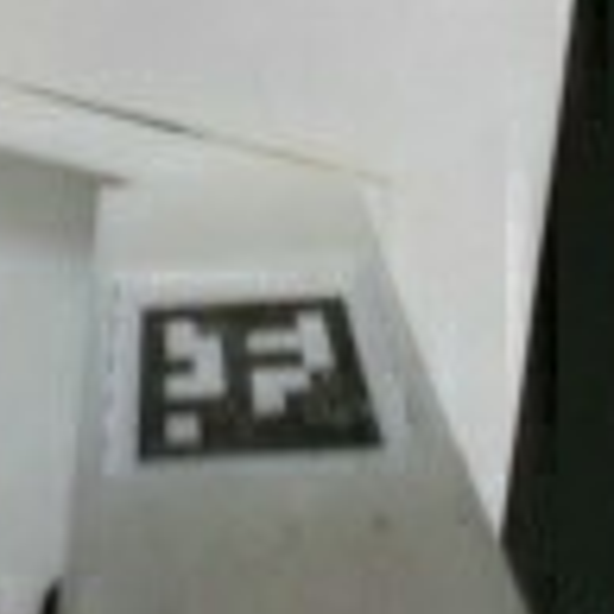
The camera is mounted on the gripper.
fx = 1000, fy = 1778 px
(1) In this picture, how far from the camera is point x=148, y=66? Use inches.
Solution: 4.6 in
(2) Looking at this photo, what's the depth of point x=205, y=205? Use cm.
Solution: 11.9 cm
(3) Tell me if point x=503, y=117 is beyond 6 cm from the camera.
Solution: Yes
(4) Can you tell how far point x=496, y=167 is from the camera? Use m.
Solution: 0.128 m
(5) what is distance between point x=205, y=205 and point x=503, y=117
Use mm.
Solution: 38 mm
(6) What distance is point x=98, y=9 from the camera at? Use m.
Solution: 0.115 m
